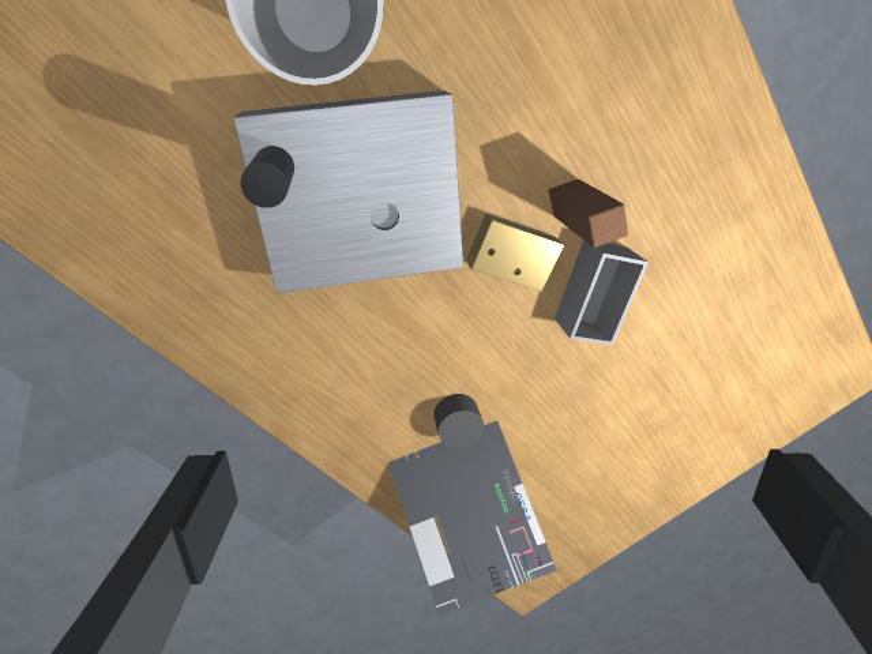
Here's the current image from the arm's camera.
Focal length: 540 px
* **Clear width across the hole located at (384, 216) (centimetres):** 2.0
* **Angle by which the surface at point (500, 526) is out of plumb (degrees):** 46
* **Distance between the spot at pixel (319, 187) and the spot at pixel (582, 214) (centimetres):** 18.2
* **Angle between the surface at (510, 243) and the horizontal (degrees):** 0
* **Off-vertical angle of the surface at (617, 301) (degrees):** 0
